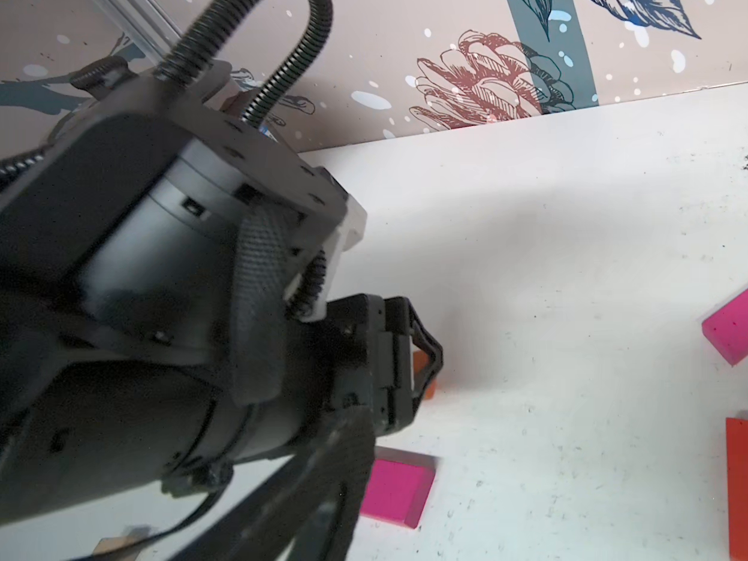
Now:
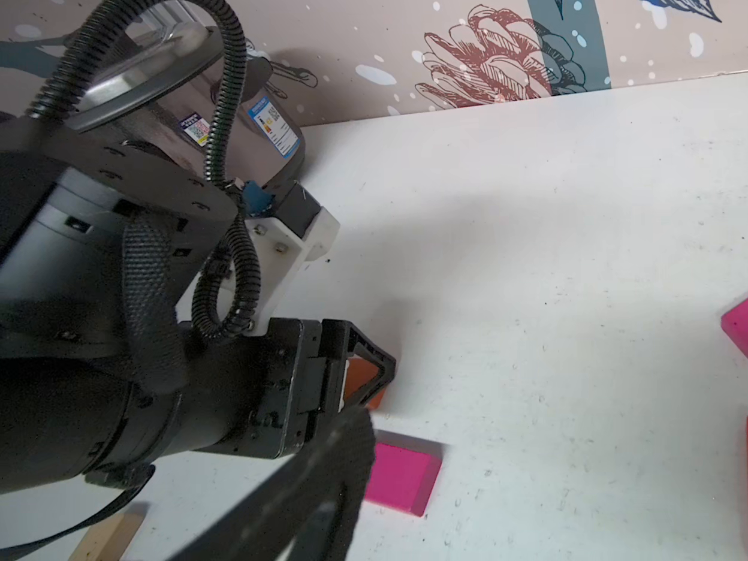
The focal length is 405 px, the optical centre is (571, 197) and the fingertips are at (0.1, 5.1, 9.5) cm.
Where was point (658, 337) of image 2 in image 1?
[642, 345]
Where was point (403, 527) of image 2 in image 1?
[397, 540]
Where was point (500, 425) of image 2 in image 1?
[491, 437]
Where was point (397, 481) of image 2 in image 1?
[392, 495]
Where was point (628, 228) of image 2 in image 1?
[614, 240]
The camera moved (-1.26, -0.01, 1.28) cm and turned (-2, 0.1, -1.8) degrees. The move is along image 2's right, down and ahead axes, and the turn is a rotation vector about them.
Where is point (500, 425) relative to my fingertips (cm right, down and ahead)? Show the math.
Same point in image 1: (491, 437)
Lens distortion: small
With the camera's turn undone = (491, 437) rotated by (2, -0.1, 1.8) degrees = (485, 416)
Parallax in x = 485 - 500 = -15 px
Pixels from centre = 485 - 571 = -86 px
Depth = (focal length × move right - pixels from centre × move ahead) / parallax = (405 × (-1.26) - (-86) × 1.28) / (-15) = (-510.3 - (-110.08)) / (-15) = -400.22 / (-15) = 26.7 cm
Right of the camera ≈ -4.7 cm
Down from the camera ≈ 14.1 cm
Offset = (right, down, depth) - fingertips = (-4.7, 14.1, 26.7) - (0.1, 5.1, 9.5) = (-4.8, 9.0, 17.2) cm
If I closed now, would that point be between the fingertips? no
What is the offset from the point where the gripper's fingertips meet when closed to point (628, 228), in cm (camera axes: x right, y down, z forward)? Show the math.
Same point in image 1: (614, 240)
Lens distortion: small
With the camera's turn undone = (614, 240) rotated by (2, -0.1, 1.8) degrees = (612, 227)
Parallax in x = 612 - 628 = -16 px
Pixels from centre = 612 - 571 = 41 px
Depth = (focal length × move right - pixels from centre × move ahead) / parallax = (405 × (-1.26) - 41 × 1.28) / (-16) = (-510.3 - 52.48) / (-16) = -562.78 / (-16) = 35.2 cm
Right of the camera ≈ 5.0 cm
Down from the camera ≈ 2.5 cm
Offset = (right, down, depth) - fingertips = (5.0, 2.5, 35.2) - (0.1, 5.1, 9.5) = (4.9, -2.6, 25.7) cm
If I closed now, would that point be between the fingertips? no
